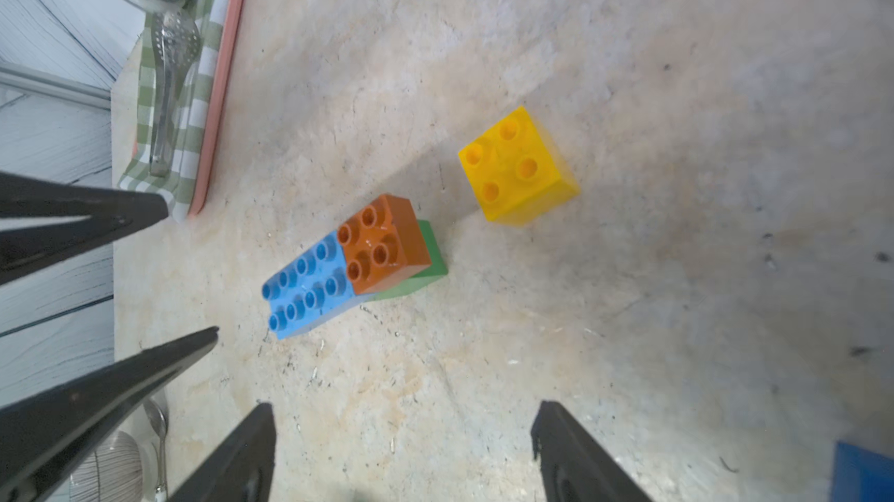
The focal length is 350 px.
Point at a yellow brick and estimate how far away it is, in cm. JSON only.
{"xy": [518, 173], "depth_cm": 12.9}
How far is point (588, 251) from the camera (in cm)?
15.0
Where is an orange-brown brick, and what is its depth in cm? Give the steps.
Pixel: (380, 237)
Endpoints: (345, 256), (419, 229)
Apparent size = sqrt((419 - 345)^2 + (256 - 229)^2) = 79 px
Real size ≈ 3.6 cm
Depth = focal length * real size / apparent size = 350 * 3.6 / 79 = 15.9 cm
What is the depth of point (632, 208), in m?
0.14
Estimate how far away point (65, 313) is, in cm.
59.8
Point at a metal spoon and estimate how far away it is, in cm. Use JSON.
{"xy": [155, 414], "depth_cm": 40.2}
